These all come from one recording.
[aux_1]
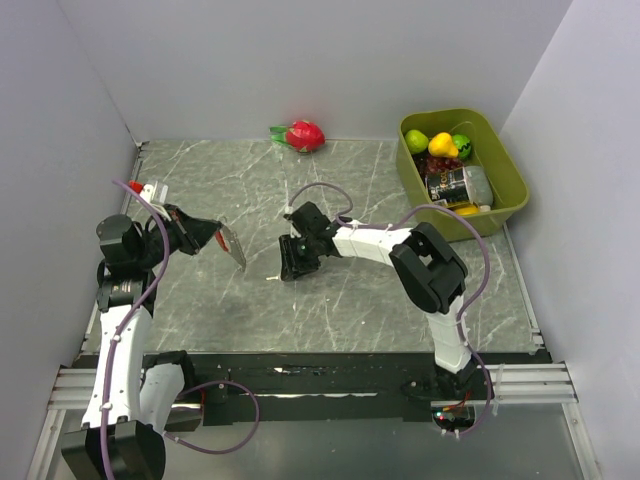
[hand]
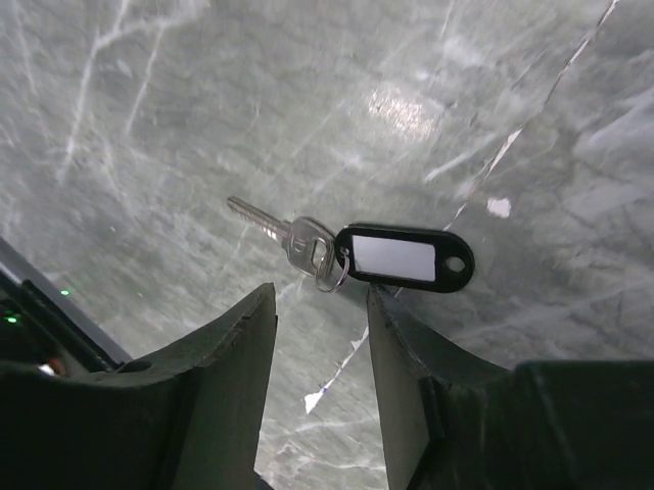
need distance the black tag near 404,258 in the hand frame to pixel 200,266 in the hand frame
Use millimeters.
about 111 millimeters
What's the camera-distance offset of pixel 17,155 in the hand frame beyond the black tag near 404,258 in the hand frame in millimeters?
about 113 millimeters
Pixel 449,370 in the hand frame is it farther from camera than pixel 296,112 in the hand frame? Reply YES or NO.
NO
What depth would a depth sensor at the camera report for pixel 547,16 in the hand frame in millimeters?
about 90 millimeters
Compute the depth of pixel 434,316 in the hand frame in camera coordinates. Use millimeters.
about 142 millimeters
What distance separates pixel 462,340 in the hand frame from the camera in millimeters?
about 141 millimeters
